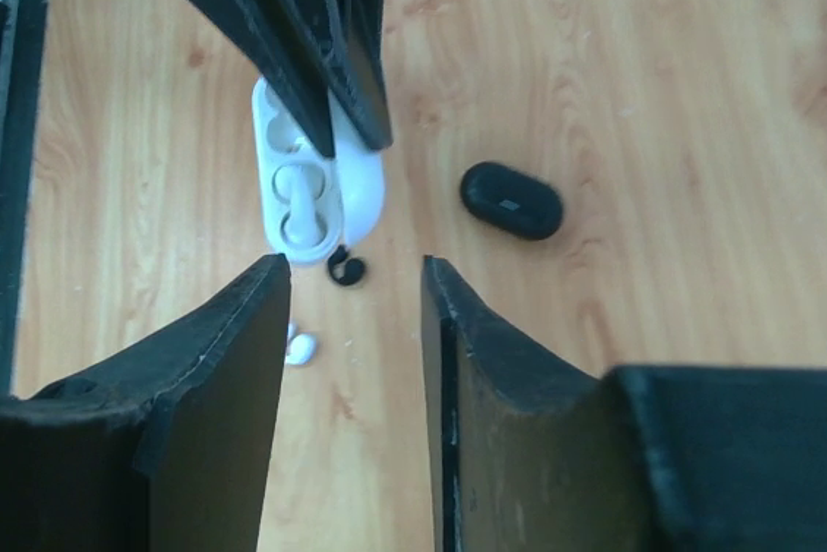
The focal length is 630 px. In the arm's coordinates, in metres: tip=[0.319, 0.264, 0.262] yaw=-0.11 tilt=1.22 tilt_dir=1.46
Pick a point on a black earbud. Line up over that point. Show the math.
Black earbud: at (347, 267)
Spot straight below the gripper: (365, 365)
Gap right in the picture ~ -0.012 m
Gap up in the picture ~ 0.059 m
Picture right, in the arm's axes = (cos(yaw), sin(yaw)) = (cos(-0.11), sin(-0.11)) = (0.994, -0.110)
Picture up, in the arm's axes = (-sin(yaw), cos(yaw)) = (0.110, 0.994)
Move = gap right * picture right + gap up * picture up = -0.012 * (0.994, -0.110) + 0.059 * (0.110, 0.994) = (-0.005, 0.060) m
New position = tip + move = (0.319, 0.264) + (-0.005, 0.060) = (0.314, 0.324) m
Length of the move = sqrt((-0.005)**2 + 0.060**2) = 0.060 m
Lined up before the move (within 0.02 m)? 0.060 >= 0.02, so no
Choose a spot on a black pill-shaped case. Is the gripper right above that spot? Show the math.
Black pill-shaped case: at (511, 199)
Spot straight below the gripper: (365, 365)
Gap right in the picture ~ 0.089 m
Gap up in the picture ~ 0.096 m
Picture right, in the arm's axes = (cos(yaw), sin(yaw)) = (cos(-0.11), sin(-0.11)) = (0.994, -0.110)
Picture up, in the arm's axes = (-sin(yaw), cos(yaw)) = (0.110, 0.994)
Move = gap right * picture right + gap up * picture up = 0.089 * (0.994, -0.110) + 0.096 * (0.110, 0.994) = (0.099, 0.086) m
New position = tip + move = (0.319, 0.264) + (0.099, 0.086) = (0.418, 0.350) m
Length of the move = sqrt(0.099**2 + 0.086**2) = 0.131 m
Lined up (within 0.02 m)? 0.131 >= 0.02, so no
